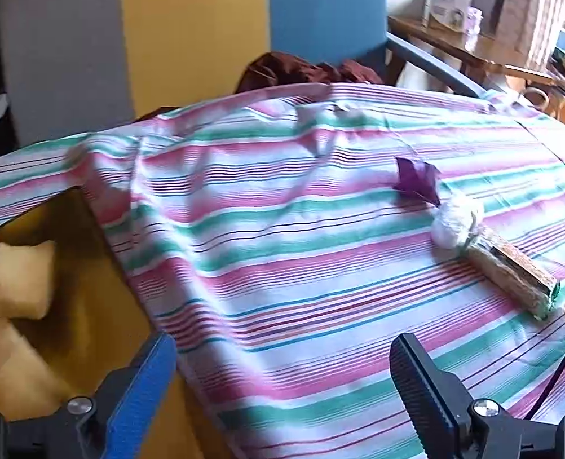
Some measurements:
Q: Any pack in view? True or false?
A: True.
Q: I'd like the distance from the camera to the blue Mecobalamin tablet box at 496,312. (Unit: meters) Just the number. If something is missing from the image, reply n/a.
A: n/a
